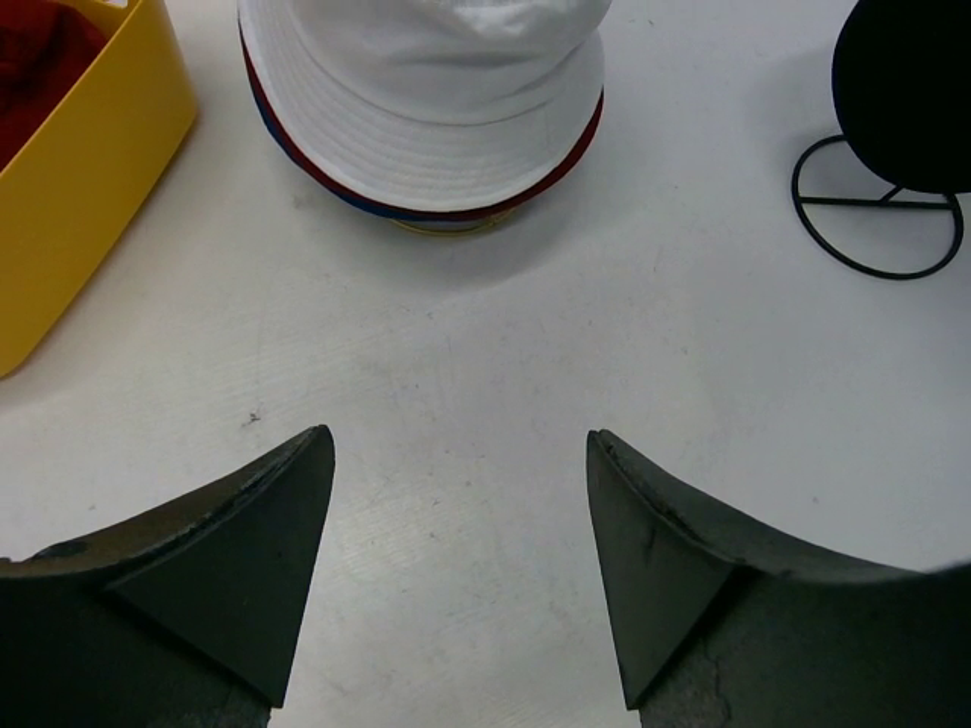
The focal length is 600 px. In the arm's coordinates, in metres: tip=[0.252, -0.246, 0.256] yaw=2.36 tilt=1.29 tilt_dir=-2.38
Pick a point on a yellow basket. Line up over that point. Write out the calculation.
Yellow basket: at (76, 199)
Spot straight below the gripper: (441, 550)
Error right in the picture ~ -0.233 m
Error up in the picture ~ 0.194 m
Picture right, in the arm's axes = (cos(yaw), sin(yaw)) = (cos(2.36), sin(2.36)) = (-0.710, 0.704)
Picture up, in the arm's axes = (-sin(yaw), cos(yaw)) = (-0.704, -0.710)
Move = error right * picture right + error up * picture up = -0.233 * (-0.710, 0.704) + 0.194 * (-0.704, -0.710) = (0.029, -0.302) m
Goal = tip + move = (0.252, -0.246) + (0.029, -0.302) = (0.281, -0.548) m
Length of the move = sqrt(0.029**2 + (-0.302)**2) = 0.303 m
Already lined up (within 0.02 m)? 0.303 >= 0.02, so no
